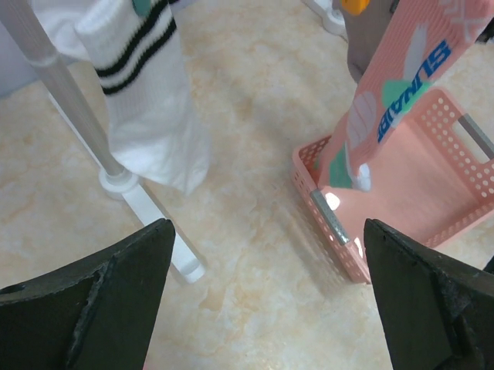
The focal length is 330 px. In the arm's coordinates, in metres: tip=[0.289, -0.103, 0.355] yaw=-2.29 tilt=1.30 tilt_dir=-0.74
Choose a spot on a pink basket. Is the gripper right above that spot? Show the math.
Pink basket: at (332, 216)
Going straight down, the gripper lands at: (246, 302)
Gap right in the image ≈ 0.104 m
Gap up in the image ≈ 0.099 m
Image right, in the arm's axes = (cos(yaw), sin(yaw)) = (cos(-2.29), sin(-2.29)) = (-0.659, -0.752)
Image up, in the arm's axes = (-sin(yaw), cos(yaw)) = (0.752, -0.659)
Move = gap right · image right + gap up · image up = 0.104 · (-0.659, -0.752) + 0.099 · (0.752, -0.659) = (0.006, -0.143) m
Goal = tip + move = (0.289, -0.103) + (0.006, -0.143) = (0.295, -0.246) m
Length of the move = √(0.006² + (-0.143)²) = 0.143 m
Lined up (within 0.02 m)? 0.143 ≥ 0.02, so no
